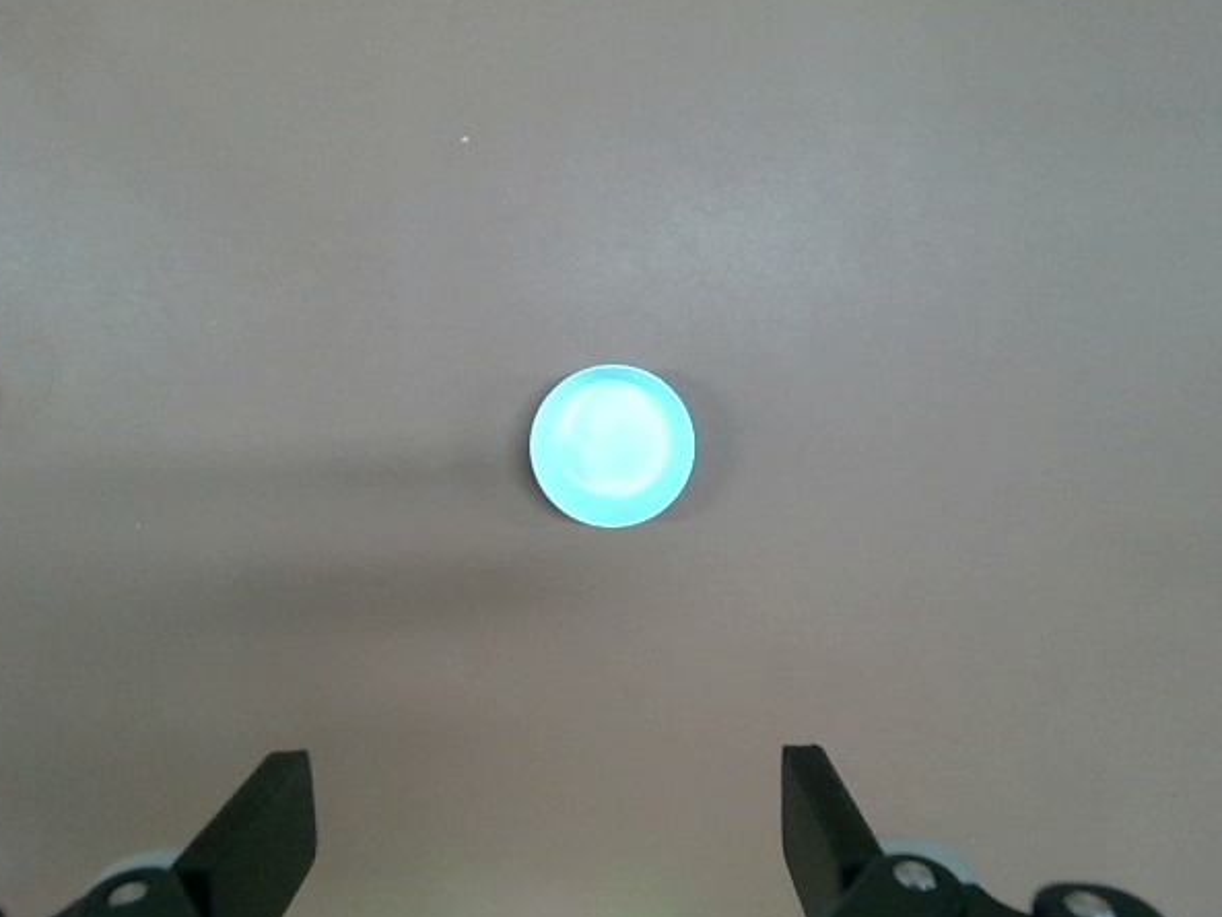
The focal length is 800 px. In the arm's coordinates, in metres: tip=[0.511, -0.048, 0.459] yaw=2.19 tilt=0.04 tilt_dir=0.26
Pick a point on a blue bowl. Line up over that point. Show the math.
Blue bowl: pixel (611, 427)
Spot straight below the gripper: (589, 459)
Gap right in the image ≈ 0.017 m
Gap up in the image ≈ 0.024 m
Image right, in the arm's axes = (cos(yaw), sin(yaw)) = (cos(2.19), sin(2.19)) = (-0.580, 0.814)
Image up, in the arm's axes = (-sin(yaw), cos(yaw)) = (-0.814, -0.580)
Move = gap right · image right + gap up · image up = 0.017 · (-0.580, 0.814) + 0.024 · (-0.814, -0.580) = (-0.029, 0.000) m
Goal = tip + move = (0.511, -0.048) + (-0.029, 0.000) = (0.482, -0.048) m
Distance to move = √((-0.029)² + 0.000²) = 0.029 m
Lined up to begin with (within 0.02 m)? 0.029 ≥ 0.02, so no
